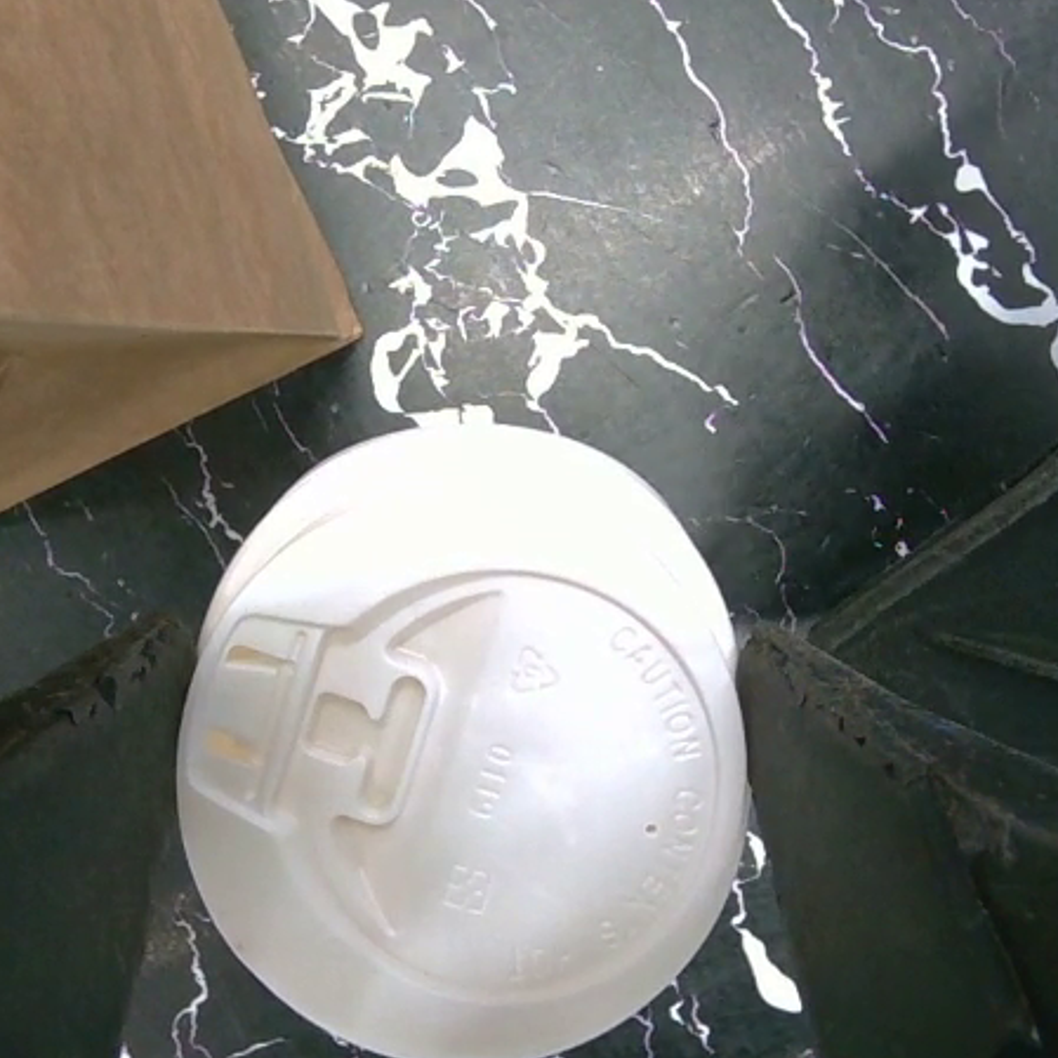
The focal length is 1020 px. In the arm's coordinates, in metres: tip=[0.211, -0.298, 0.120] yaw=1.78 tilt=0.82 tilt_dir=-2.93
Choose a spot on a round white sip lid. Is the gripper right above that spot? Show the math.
Round white sip lid: at (467, 771)
Spot straight below the gripper: (465, 644)
Gap right in the picture ≈ 0.001 m
Gap up in the picture ≈ -0.016 m
Picture right, in the arm's axes = (cos(yaw), sin(yaw)) = (cos(1.78), sin(1.78)) = (-0.208, 0.978)
Picture up, in the arm's axes = (-sin(yaw), cos(yaw)) = (-0.978, -0.208)
Move = gap right × picture right + gap up × picture up = 0.001 × (-0.208, 0.978) + (-0.016) × (-0.978, -0.208) = (0.015, 0.004) m
Target = tip + move = (0.211, -0.298) + (0.015, 0.004) = (0.226, -0.294) m
Distance to move = √(0.015² + 0.004²) = 0.016 m
Lined up (within 0.02 m)? 0.016 < 0.02, so yes
